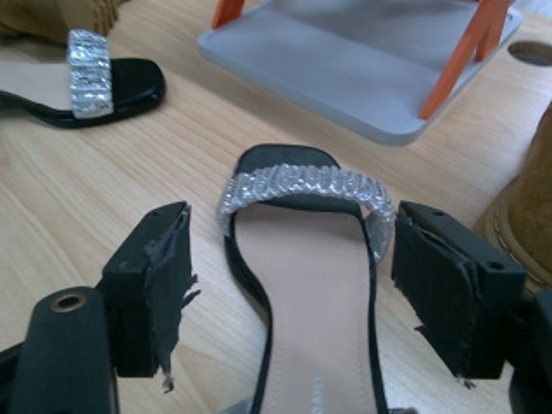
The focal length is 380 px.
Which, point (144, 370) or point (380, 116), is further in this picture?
point (380, 116)

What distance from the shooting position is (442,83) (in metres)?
0.283

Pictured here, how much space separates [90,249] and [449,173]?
9.87 inches

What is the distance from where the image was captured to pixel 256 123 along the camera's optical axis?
0.310 meters

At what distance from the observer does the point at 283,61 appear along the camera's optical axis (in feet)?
1.155

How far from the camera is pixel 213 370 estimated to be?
0.189 m

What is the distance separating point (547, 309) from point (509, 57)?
0.387m

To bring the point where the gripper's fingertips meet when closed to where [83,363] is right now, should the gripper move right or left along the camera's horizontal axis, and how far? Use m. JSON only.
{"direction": "left", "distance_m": 0.031}

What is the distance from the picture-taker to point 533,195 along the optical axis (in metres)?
0.171

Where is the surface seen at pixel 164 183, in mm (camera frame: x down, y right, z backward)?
(-17, -81, -269)

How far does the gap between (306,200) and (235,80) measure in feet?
0.565

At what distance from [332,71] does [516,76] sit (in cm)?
16.7

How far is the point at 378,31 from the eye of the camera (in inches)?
15.18

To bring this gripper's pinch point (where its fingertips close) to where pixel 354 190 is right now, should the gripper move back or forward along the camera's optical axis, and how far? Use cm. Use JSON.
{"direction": "forward", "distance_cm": 8.6}

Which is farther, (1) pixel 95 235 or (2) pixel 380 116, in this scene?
(2) pixel 380 116

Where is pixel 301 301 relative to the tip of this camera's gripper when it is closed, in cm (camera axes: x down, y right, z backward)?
(4.0, 0.8, -7.2)

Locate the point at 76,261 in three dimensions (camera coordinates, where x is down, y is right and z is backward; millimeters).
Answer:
(34, -125, -228)

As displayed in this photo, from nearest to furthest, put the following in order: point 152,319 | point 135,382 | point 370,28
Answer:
point 152,319, point 135,382, point 370,28

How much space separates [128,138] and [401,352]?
249mm

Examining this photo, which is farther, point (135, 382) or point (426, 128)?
point (426, 128)

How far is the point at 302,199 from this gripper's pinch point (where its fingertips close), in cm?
12.4

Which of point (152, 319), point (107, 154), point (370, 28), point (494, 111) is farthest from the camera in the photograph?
point (370, 28)

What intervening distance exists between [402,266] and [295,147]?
177mm

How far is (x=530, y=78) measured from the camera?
34.5 centimetres

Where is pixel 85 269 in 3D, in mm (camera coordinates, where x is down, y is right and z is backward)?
(39, -117, -225)

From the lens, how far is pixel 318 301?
0.608 feet

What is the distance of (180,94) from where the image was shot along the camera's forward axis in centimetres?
33.7
